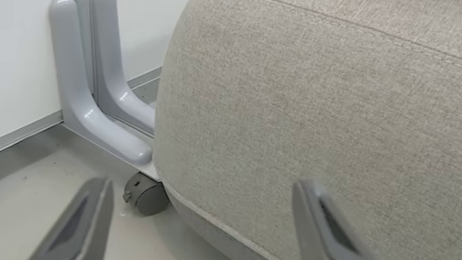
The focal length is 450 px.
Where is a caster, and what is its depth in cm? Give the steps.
Location: (146, 195)
Edges: (128, 180), (163, 209)
Size in the image = √((163 - 128)² + (209 - 180)²) = 45 px
True size ≈ 6.0 cm
Depth = focal length · true size / size in the image = 450 · 6.0 / 45 = 60.0 cm
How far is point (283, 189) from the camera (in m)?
0.362
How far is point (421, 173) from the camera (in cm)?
28.6
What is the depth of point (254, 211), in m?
0.397
